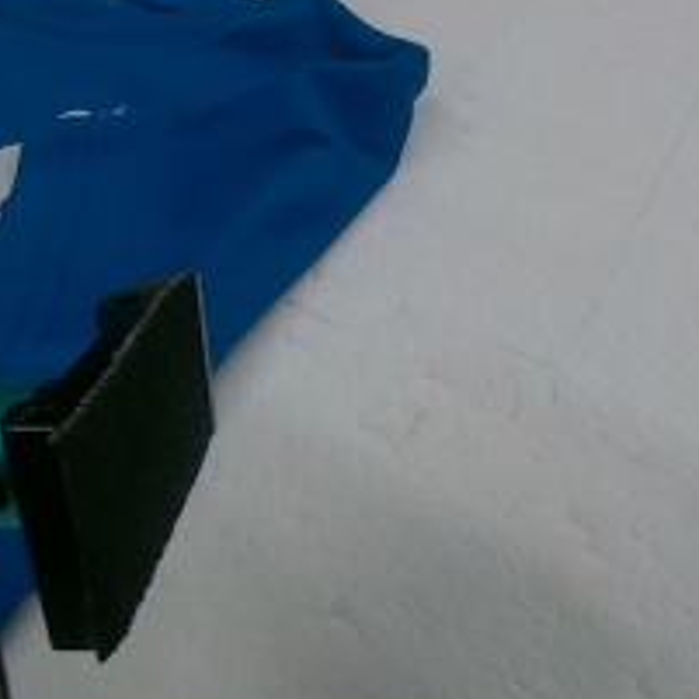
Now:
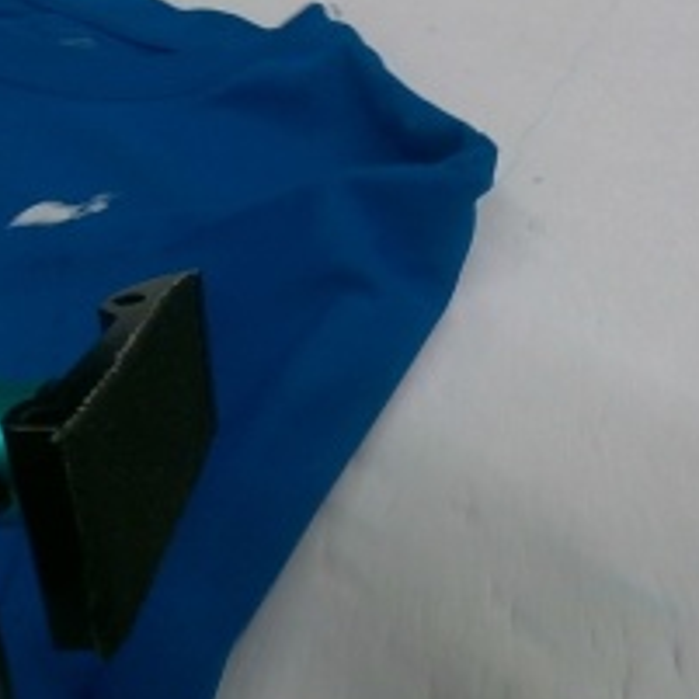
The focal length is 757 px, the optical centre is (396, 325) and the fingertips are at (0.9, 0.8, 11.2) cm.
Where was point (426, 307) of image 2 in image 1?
[371, 168]
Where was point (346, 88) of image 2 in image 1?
[316, 25]
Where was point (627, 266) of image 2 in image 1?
[539, 153]
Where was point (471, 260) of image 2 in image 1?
[410, 144]
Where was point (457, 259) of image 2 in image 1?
[398, 139]
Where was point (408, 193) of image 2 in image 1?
[357, 80]
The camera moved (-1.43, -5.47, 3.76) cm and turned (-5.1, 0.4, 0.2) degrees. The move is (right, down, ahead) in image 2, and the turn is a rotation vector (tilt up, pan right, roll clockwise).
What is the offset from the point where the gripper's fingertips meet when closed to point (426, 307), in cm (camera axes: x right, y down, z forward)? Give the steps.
Same point in image 1: (371, 168)
Lens distortion: small
Without the rotation = (371, 168) rotated by (5.1, -0.4, -0.2) degrees = (364, 96)
Shift in y = 96 - 307 = -211 px
Pixels from centre = 96 - 325 = -229 px
Depth = (focal length × move down - pixels from centre × move ahead) / shift = (757 × (-5.47) - (-229) × 3.76) / (-211) = (-4140.79 - (-861.04)) / (-211) = -3279.75 / (-211) = 15.5 cm
Right of the camera = (x - centre x) × depth / focal length = (426 - 396) × 15.5 / 757 = 0.6 cm
Down from the camera = (y - centre y) × depth / focal length = (307 - 325) × 15.5 / 757 = -0.4 cm
From the fingertips = (right, down, depth) - fingertips = (0.6, -0.4, 15.5) - (0.9, 0.8, 11.2) = (-0.3, -1.2, 4.3) cm
If I closed now, would that point be between the fingertips? no
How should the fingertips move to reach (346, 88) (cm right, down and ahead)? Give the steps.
Same point in image 1: (316, 25)
Lens distortion: small
Without the rotation = (316, 25) rotated by (5.1, -0.4, -0.2) degrees = (306, -56)
Shift in y = -56 - 88 = -144 px
Pixels from centre = -56 - 325 = -381 px
Depth = (focal length × move down - pixels from centre × move ahead) / shift = (757 × (-5.47) - (-381) × 3.76) / (-144) = (-4140.79 - (-1432.56)) / (-144) = -2708.23 / (-144) = 18.8 cm
Right of the camera = (x - centre x) × depth / focal length = (346 - 396) × 18.8 / 757 = -1.2 cm
Down from the camera = (y - centre y) × depth / focal length = (88 - 325) × 18.8 / 757 = -5.9 cm
From the fingertips = (right, down, depth) - fingertips = (-1.2, -5.9, 18.8) - (0.9, 0.8, 11.2) = (-2.1, -6.7, 7.6) cm
If I closed now, would that point be between the fingertips? no
